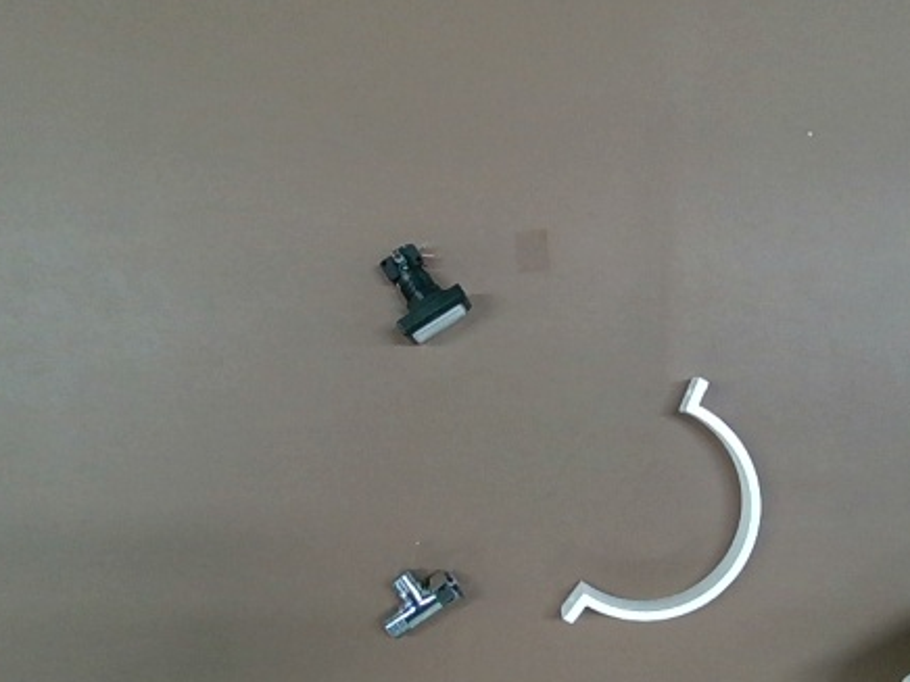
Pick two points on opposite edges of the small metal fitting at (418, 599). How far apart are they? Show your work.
Physical size ≈ 3.6 cm
Opposite edges: (401, 573), (429, 617)
Size in the image = √((429 - 401)² + (617 - 573)²) = 52 px
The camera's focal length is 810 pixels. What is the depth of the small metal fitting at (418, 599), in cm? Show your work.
Distance = focal length × physical size / size in the image = 810 × 3.6 / 52 = 56.1 cm
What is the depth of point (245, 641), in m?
0.58
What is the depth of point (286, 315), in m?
0.57
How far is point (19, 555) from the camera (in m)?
0.58
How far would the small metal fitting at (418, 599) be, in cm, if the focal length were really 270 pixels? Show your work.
Distance = focal length × physical size / size in the image = 270 × 3.6 / 52 = 18.7 cm
